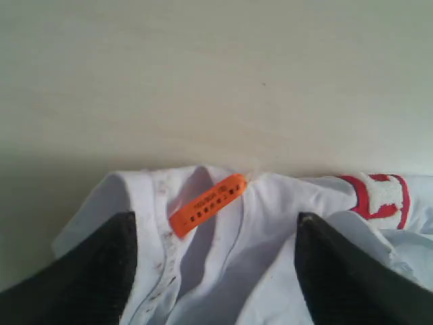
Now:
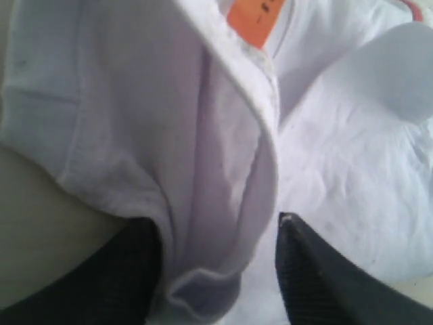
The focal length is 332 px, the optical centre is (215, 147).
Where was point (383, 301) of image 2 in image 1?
on the gripper
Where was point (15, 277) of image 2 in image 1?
out of view
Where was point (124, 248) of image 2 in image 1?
on the gripper
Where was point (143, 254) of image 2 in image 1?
on the gripper
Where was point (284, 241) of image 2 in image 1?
on the gripper
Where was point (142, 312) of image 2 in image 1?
on the gripper
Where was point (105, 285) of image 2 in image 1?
on the gripper
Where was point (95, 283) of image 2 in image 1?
on the gripper
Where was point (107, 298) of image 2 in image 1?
on the gripper
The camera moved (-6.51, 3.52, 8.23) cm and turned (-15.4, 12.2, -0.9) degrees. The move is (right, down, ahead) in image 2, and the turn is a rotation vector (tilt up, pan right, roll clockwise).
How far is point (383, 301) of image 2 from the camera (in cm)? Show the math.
Same point in image 1: it moves with the camera, so can't triangulate
Estimated depth ≈ 6.7 cm
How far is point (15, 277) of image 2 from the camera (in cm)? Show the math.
Same point in image 1: out of view, so can't triangulate
Estimated depth ≈ 10.3 cm
